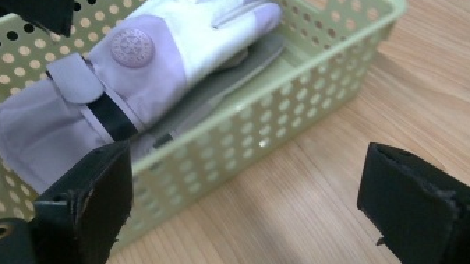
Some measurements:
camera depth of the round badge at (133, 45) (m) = 0.22
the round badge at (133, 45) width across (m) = 0.03
